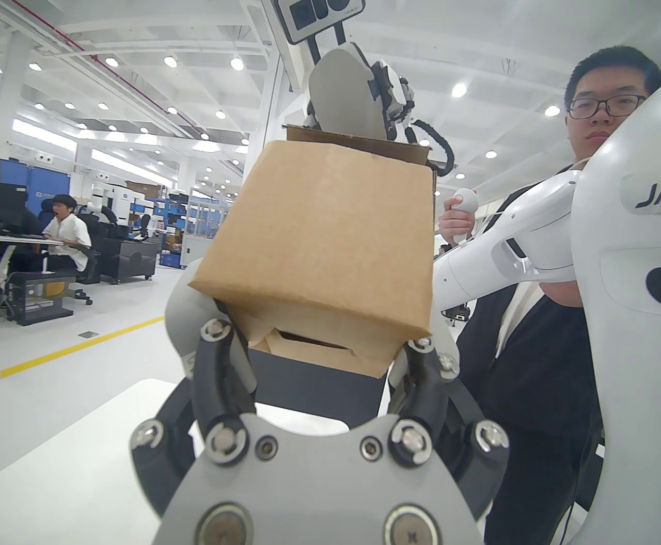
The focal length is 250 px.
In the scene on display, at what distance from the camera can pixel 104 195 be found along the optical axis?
352.3cm

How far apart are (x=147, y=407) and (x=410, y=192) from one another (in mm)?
752

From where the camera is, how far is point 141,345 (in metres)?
2.134

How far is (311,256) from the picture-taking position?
87 mm

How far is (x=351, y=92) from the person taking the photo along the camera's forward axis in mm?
124

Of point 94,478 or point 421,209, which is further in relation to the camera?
point 94,478

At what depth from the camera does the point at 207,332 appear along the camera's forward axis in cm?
8.4

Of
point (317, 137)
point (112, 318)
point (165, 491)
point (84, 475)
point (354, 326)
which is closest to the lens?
point (165, 491)

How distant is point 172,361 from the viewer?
1991mm

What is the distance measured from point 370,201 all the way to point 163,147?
24.297ft

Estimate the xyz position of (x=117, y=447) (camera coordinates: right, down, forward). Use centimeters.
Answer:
(-40.7, 34.0, 45.4)

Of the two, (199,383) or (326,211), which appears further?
(326,211)

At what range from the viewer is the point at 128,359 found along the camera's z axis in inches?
73.45

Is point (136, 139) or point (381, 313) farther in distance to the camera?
point (136, 139)

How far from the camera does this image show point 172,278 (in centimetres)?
492.5

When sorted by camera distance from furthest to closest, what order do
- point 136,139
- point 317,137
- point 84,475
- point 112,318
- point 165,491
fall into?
1. point 136,139
2. point 112,318
3. point 84,475
4. point 317,137
5. point 165,491

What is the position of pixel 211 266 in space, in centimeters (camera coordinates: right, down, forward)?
(-3.9, -0.4, 8.6)

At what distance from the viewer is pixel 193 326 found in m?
0.086

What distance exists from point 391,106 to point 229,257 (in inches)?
4.55

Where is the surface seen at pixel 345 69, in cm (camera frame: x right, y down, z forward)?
(1.2, -10.4, 12.0)

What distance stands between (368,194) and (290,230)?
1.42 inches

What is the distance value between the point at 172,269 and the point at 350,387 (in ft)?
19.546

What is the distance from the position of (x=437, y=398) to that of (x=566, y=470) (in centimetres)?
71.9
